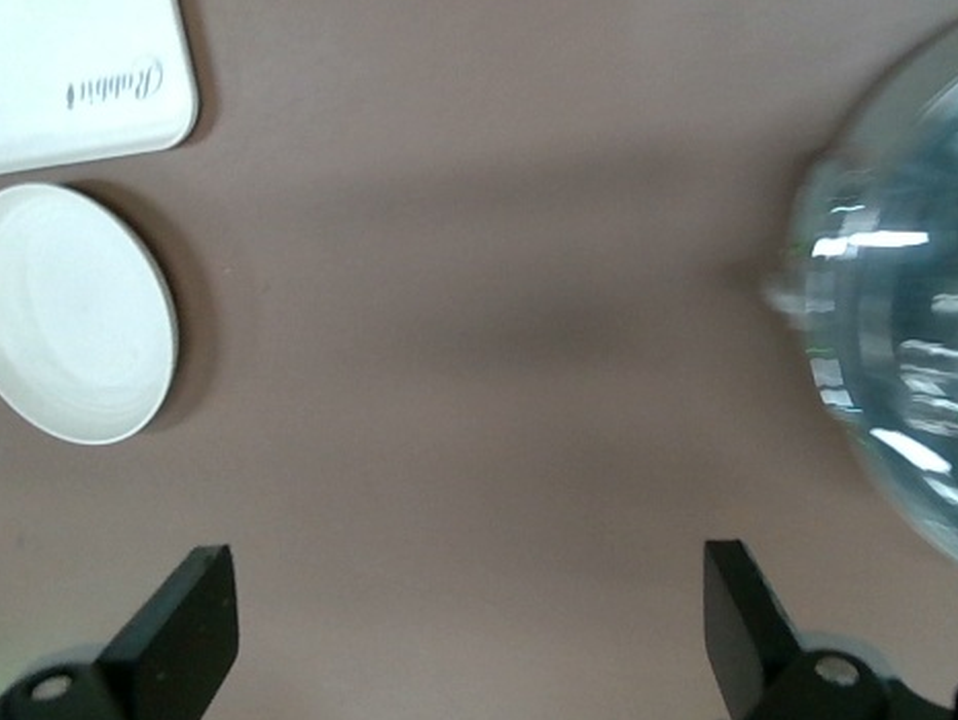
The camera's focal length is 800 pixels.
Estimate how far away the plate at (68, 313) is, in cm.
59.2
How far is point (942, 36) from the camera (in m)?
0.38
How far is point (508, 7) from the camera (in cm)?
44.5
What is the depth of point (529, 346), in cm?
49.5
